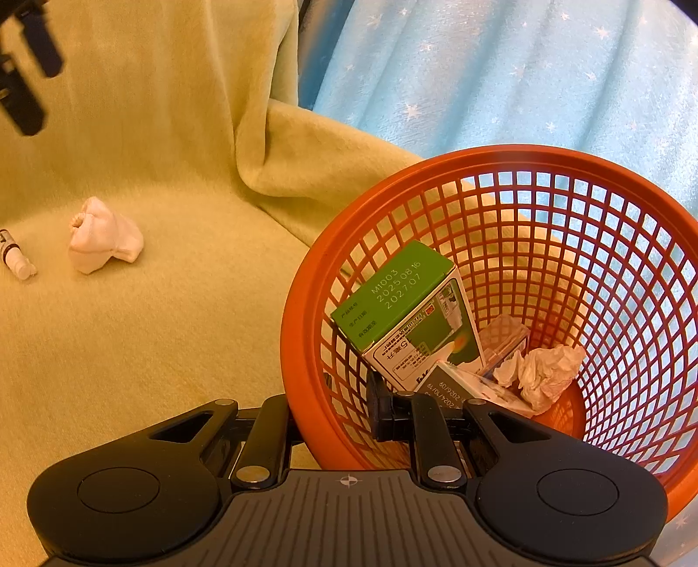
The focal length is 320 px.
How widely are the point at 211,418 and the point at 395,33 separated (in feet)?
2.228

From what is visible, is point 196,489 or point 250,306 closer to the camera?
point 196,489

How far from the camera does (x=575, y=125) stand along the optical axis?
14.13 inches

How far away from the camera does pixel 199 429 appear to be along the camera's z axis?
0.075 metres

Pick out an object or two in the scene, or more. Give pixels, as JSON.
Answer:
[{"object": "basket", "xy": [301, 305]}]

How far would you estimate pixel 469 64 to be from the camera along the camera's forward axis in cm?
41.3

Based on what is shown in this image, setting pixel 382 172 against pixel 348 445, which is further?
pixel 382 172

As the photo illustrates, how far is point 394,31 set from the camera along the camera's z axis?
44.8cm

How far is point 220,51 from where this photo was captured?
358 millimetres

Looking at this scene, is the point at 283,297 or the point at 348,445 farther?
the point at 283,297

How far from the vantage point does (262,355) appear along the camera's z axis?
0.938ft

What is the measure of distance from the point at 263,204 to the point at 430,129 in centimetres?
32.5

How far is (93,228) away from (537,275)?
41.2cm

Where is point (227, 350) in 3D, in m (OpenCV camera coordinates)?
(-0.118, 0.040, 0.273)

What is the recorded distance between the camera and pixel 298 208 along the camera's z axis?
1.609 ft

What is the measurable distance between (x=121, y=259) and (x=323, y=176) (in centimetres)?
29.6

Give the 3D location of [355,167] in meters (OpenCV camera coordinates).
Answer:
(-0.002, -0.186, 0.404)

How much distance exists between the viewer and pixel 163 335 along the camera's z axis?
0.255 meters
